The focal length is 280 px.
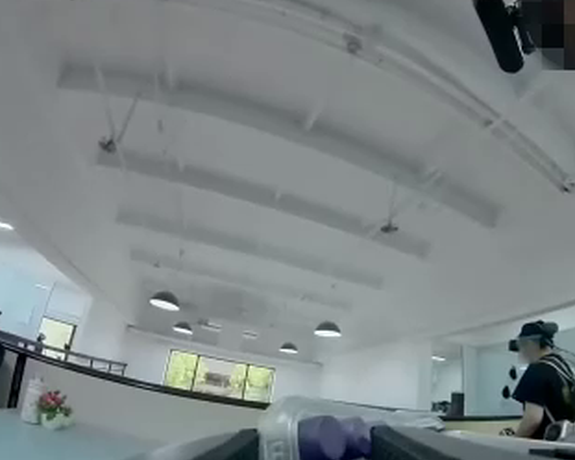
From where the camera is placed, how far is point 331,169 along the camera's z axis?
3.476m

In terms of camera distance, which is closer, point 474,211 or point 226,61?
point 226,61

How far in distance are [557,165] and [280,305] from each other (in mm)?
5583

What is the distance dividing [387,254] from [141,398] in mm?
4497

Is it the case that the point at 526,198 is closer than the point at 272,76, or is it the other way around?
the point at 272,76

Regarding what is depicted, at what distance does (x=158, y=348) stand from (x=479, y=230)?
21.318 feet

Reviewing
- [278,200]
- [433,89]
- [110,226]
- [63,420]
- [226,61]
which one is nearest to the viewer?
[63,420]

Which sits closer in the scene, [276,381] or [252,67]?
[252,67]

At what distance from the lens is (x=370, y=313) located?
5.697 metres

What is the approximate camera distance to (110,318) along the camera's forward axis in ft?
17.771

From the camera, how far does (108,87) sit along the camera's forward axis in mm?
2628

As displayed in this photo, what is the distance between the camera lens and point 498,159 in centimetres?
260.9

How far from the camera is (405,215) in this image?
3885mm

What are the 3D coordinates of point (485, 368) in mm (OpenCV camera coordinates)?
(3829, 2528, 4158)

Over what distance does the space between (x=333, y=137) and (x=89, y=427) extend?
313.4 centimetres

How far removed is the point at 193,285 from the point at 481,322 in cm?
564.0

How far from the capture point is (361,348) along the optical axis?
17.873 feet

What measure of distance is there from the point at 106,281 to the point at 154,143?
3.066 m

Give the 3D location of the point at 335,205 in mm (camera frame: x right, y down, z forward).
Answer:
(700, -366, 4135)

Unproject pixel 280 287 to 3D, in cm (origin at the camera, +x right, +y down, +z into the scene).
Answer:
(-17.9, 128.9, 625.9)

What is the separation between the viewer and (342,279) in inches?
217.84

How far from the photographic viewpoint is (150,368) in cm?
523.1

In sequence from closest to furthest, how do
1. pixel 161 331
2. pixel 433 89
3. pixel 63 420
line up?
pixel 63 420 < pixel 433 89 < pixel 161 331
